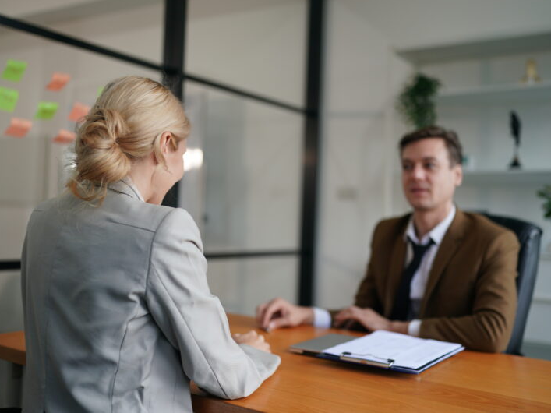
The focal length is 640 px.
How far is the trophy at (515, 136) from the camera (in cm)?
348.9
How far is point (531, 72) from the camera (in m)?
3.410
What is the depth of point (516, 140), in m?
3.462
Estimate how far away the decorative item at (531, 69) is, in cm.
344.5
